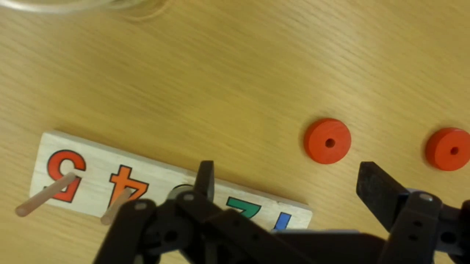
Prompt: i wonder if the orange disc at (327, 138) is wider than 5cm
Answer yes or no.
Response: no

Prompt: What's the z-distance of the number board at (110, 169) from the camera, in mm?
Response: Somewhere near 200mm.

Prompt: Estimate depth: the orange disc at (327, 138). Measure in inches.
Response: Estimated at 8.3in.

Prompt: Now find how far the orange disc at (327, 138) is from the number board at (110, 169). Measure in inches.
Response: Roughly 6.6in in a straight line.

